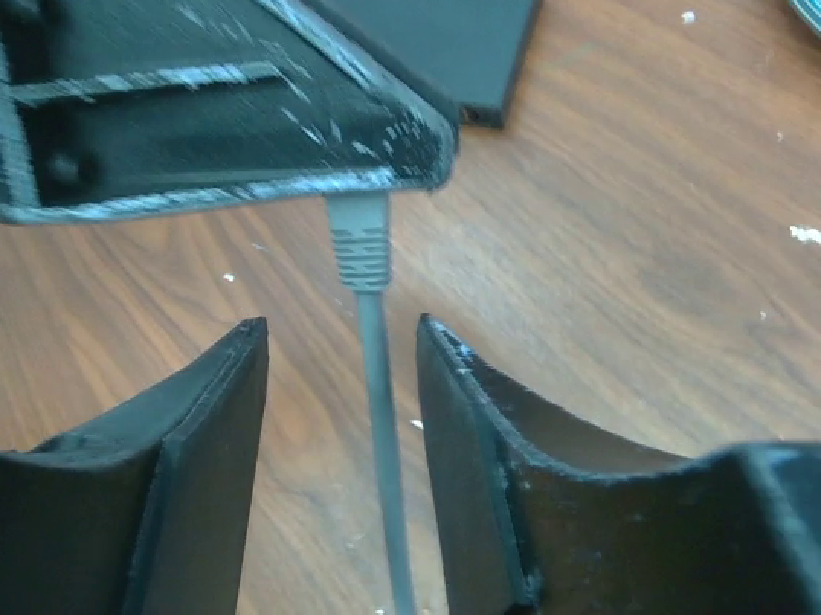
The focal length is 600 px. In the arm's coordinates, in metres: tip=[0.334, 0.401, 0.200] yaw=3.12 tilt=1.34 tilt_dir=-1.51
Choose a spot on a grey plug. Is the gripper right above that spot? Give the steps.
Grey plug: pixel (359, 247)
Going straight down, the gripper lands at: (457, 439)
Gap right in the image: about 0.015 m (measured parallel to the ground, though from here the point appears left of the landing spot)
Gap up in the image: about 0.007 m
Image right, in the arm's axes = (cos(yaw), sin(yaw)) = (cos(3.12), sin(3.12)) = (-1.000, 0.022)
Image up, in the arm's axes = (-sin(yaw), cos(yaw)) = (-0.022, -1.000)
Move = gap right * image right + gap up * image up = 0.015 * (-1.000, 0.022) + 0.007 * (-0.022, -1.000) = (-0.015, -0.007) m
Target = tip + move = (0.334, 0.401) + (-0.015, -0.007) = (0.319, 0.394) m
Distance to move = sqrt((-0.015)^2 + (-0.007)^2) = 0.017 m
Lined up (within 0.02 m)? 0.017 < 0.02, so yes
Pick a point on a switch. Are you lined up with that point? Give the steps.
Switch: pixel (432, 29)
Going straight down, the gripper lands at: (457, 439)
Gap right in the image: about 0.010 m (measured parallel to the ground, though from here the point appears left of the landing spot)
Gap up in the image: about 0.232 m
Image right, in the arm's axes = (cos(yaw), sin(yaw)) = (cos(3.12), sin(3.12)) = (-1.000, 0.022)
Image up, in the arm's axes = (-sin(yaw), cos(yaw)) = (-0.022, -1.000)
Move = gap right * image right + gap up * image up = 0.010 * (-1.000, 0.022) + 0.232 * (-0.022, -1.000) = (-0.015, -0.232) m
Target = tip + move = (0.334, 0.401) + (-0.015, -0.232) = (0.319, 0.169) m
Distance to move = sqrt((-0.015)^2 + (-0.232)^2) = 0.232 m
Lined up (within 0.02 m)? 0.232 >= 0.02, so no
